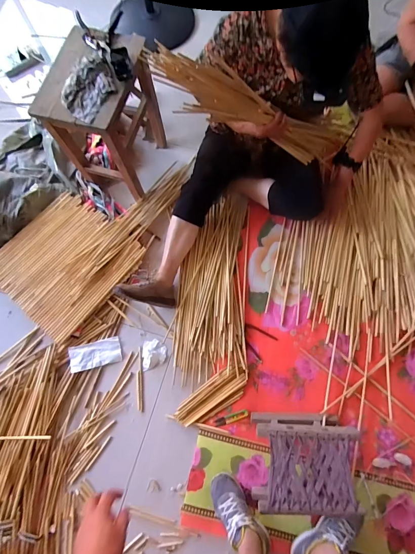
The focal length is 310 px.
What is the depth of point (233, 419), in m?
1.022
